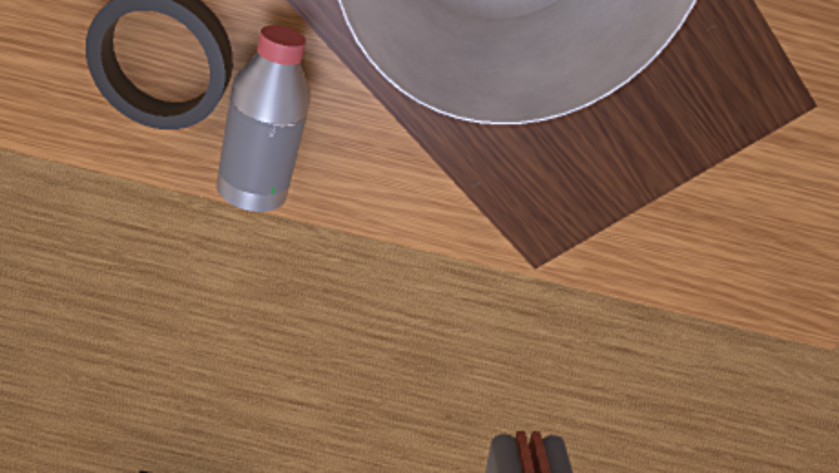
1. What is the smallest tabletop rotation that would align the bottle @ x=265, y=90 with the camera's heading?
15°
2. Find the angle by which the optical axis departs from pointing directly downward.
35°
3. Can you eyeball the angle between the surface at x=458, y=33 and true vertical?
13°
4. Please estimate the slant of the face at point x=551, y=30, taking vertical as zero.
12°
